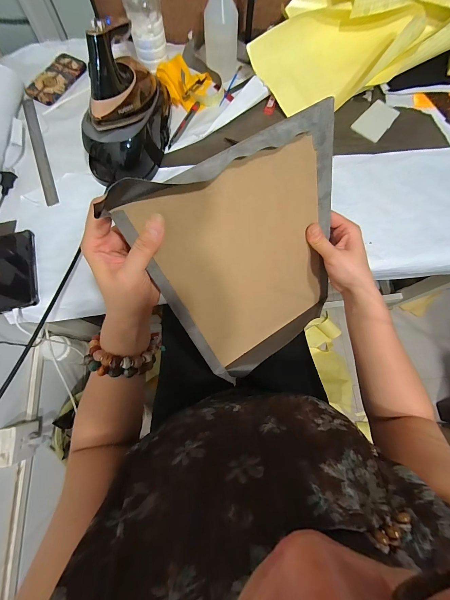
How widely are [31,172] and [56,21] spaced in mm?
409

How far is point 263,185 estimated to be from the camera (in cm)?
27.6

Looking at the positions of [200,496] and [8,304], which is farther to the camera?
[8,304]

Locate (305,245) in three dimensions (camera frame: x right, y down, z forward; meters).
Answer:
(0.113, -0.077, 0.364)

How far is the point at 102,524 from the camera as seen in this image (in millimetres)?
213

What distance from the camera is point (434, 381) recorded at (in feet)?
3.88

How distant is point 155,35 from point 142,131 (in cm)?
26.5

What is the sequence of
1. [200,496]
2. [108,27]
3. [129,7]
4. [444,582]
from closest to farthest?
[444,582] < [200,496] < [108,27] < [129,7]

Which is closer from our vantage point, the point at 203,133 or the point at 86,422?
the point at 86,422

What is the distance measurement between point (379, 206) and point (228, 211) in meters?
0.48

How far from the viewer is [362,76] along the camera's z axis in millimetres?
638

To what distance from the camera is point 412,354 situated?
4.022ft

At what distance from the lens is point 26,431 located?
671mm

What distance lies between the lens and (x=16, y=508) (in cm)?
66.8

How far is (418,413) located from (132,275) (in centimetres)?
42.2

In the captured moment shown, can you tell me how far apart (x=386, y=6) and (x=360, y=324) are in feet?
2.57

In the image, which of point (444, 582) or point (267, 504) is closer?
point (444, 582)

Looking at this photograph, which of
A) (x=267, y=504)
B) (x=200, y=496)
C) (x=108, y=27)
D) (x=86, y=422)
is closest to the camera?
(x=267, y=504)

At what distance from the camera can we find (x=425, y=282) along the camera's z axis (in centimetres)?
98.6

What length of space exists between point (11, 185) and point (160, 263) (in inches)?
21.84

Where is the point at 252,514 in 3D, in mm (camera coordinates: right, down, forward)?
(21, 162, 193)

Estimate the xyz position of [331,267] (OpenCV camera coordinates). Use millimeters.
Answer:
(146, -45, 352)

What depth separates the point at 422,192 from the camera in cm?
57.7
